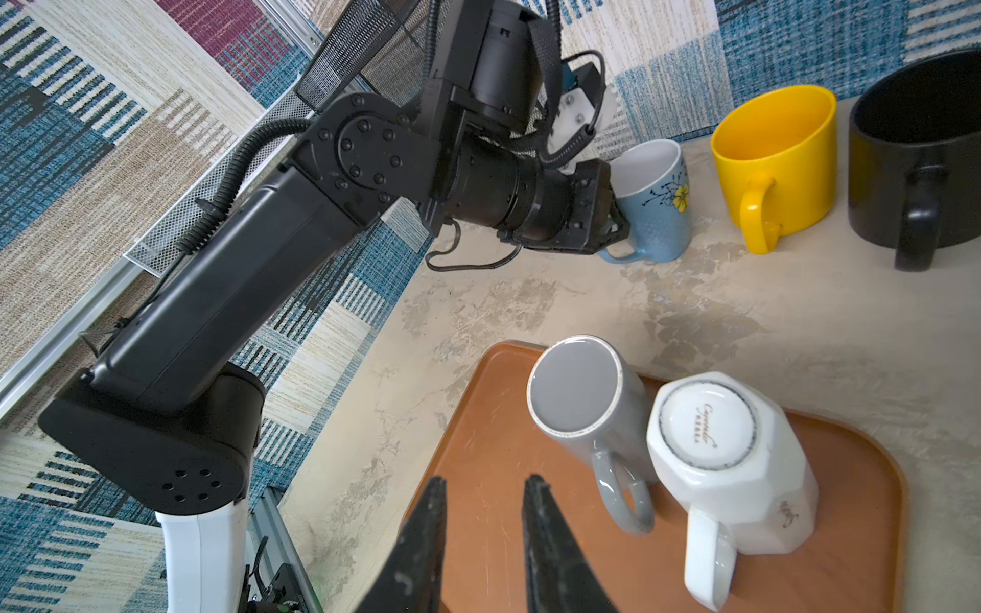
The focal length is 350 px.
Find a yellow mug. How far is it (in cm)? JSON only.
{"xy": [764, 162], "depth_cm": 27.0}
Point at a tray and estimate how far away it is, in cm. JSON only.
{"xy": [843, 573], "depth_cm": 20.2}
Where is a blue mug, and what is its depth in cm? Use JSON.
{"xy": [655, 231], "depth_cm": 35.9}
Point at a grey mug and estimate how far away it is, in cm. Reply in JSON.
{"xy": [590, 405], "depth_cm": 23.2}
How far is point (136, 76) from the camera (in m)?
0.55
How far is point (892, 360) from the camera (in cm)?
23.8
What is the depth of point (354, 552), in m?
0.46
